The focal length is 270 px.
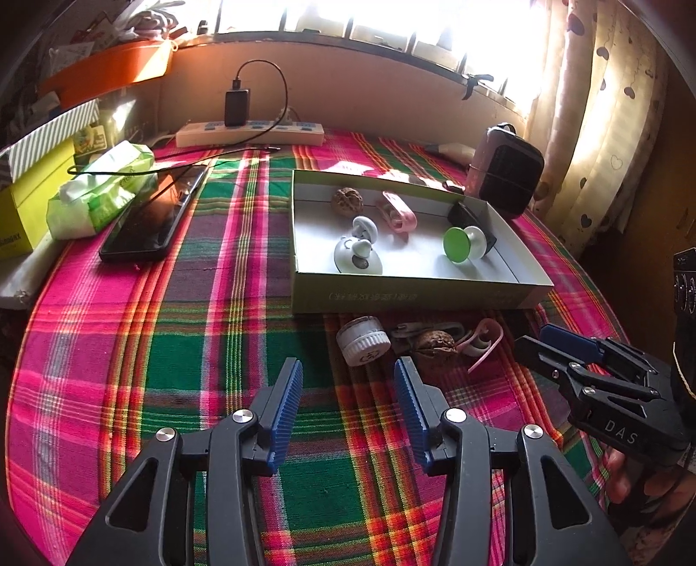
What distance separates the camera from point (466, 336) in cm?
16.7

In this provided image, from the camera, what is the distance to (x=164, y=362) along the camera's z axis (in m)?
0.13

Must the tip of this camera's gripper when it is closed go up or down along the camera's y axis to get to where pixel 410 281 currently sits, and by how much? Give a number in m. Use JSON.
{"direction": "up", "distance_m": 0.044}

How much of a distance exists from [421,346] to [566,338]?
12.3cm

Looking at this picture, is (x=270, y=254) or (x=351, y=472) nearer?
(x=351, y=472)

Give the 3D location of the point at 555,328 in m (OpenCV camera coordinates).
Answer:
(0.160, 0.025, 0.160)

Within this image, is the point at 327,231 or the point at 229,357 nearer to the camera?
the point at 229,357

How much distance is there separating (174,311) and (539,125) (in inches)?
28.95

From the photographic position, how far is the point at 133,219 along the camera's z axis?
0.18 metres

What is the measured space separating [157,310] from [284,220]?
0.449 feet

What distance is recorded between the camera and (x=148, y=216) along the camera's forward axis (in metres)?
0.19

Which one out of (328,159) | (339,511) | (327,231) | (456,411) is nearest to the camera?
(456,411)

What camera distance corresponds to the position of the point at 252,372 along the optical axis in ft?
0.45

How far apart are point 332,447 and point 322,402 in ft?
0.08

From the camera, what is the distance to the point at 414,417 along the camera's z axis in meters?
0.08

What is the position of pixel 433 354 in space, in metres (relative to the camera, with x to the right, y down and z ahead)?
(0.049, 0.033, 0.145)

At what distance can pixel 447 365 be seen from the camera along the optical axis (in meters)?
0.15

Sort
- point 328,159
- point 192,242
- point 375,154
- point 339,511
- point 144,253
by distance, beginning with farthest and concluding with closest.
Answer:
point 375,154 → point 328,159 → point 192,242 → point 144,253 → point 339,511

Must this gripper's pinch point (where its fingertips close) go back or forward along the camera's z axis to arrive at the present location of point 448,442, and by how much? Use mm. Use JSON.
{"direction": "back", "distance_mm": 62}

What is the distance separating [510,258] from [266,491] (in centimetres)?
30.9

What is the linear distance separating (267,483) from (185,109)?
25.15 inches

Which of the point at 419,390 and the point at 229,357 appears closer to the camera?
the point at 419,390

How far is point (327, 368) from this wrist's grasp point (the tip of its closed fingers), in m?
0.02

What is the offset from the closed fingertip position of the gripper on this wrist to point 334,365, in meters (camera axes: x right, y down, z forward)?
(-0.008, 0.006, 0.022)

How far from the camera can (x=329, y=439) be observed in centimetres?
12.3

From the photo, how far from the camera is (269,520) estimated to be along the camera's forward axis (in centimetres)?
8.8

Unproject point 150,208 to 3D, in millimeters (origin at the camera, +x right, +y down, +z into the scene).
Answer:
(-192, -85, 198)
